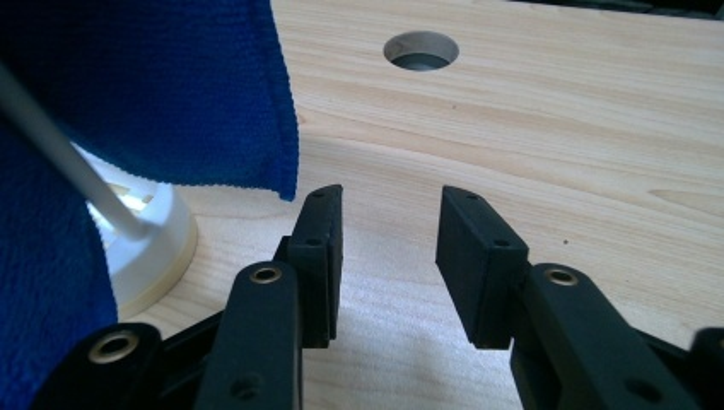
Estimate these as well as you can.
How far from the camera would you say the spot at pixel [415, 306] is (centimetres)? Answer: 13.9 cm
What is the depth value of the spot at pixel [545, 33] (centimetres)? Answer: 25.0 cm
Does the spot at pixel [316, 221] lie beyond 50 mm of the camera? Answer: yes
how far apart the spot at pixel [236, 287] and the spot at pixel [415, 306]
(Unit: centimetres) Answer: 8.8 cm
